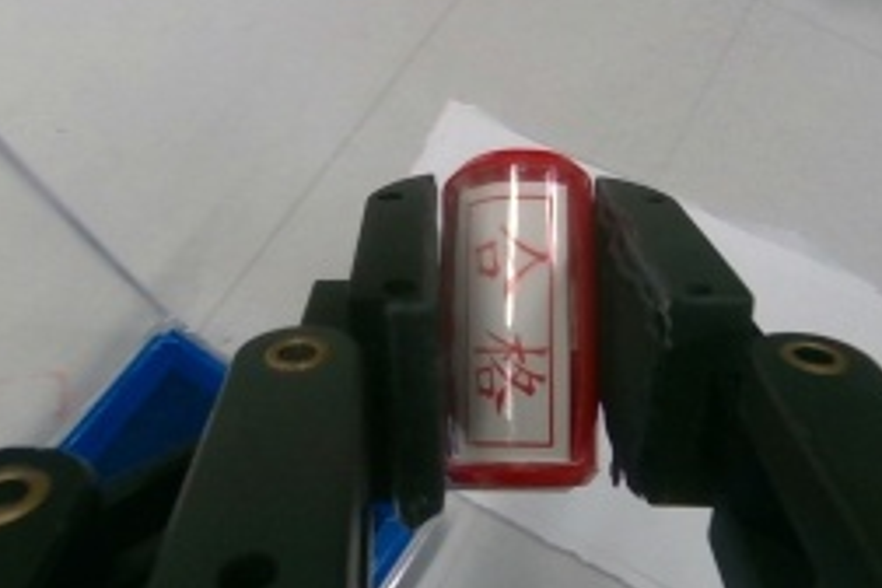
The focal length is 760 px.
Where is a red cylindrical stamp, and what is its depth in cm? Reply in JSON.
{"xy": [519, 320], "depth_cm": 10.4}
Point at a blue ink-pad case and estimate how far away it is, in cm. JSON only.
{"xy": [145, 404], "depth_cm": 18.7}
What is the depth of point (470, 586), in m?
0.19
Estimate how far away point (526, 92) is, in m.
0.25
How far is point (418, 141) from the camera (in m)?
0.24
